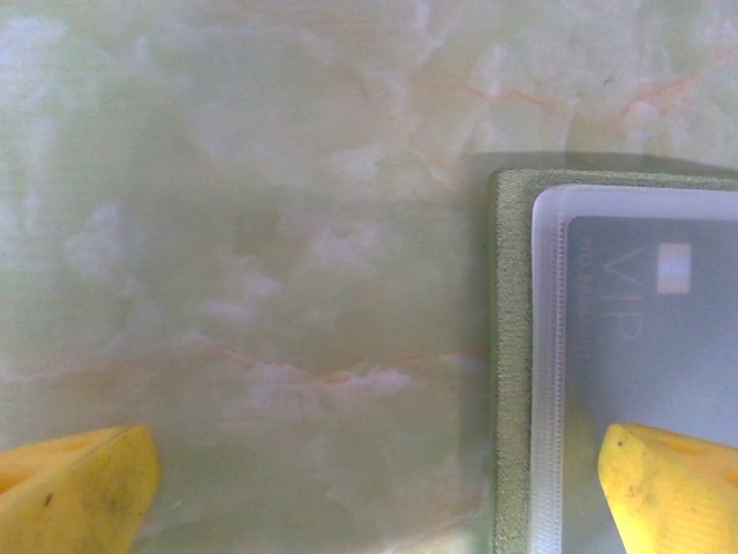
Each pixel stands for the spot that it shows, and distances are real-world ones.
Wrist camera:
Please estimate how far the point at <559, 346> lies from the point at <626, 534>.
=> 3.7 cm
Along the viewing direction, how far away is the point at <513, 412>?
=> 9.7 cm
Checking: how far is the point at <333, 281> from the point at <602, 304>?
=> 5.8 cm
In this picture, how far from the camera is the point at <559, 346>?
=> 9.6 cm
the depth at the point at <602, 304>?
=> 9.7 cm
What's the z-distance of the point at <52, 193> from the camera?
=> 8.9 cm
So is the point at <333, 281> further from the camera than 4 cm, would you say?
=> yes
